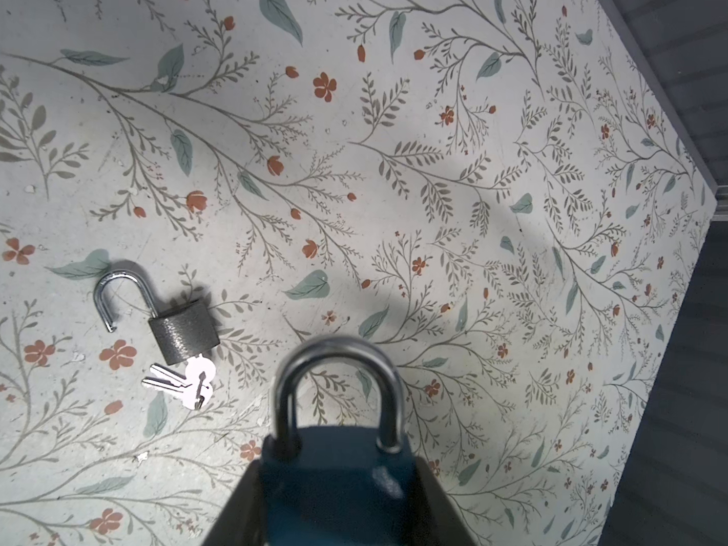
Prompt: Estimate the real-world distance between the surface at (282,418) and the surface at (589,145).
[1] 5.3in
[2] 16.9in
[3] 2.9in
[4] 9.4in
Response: [2] 16.9in

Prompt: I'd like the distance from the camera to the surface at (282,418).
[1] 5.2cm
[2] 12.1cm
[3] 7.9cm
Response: [3] 7.9cm

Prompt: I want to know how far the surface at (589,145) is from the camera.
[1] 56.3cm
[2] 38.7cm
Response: [2] 38.7cm

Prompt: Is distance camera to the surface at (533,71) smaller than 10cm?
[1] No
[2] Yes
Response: [1] No

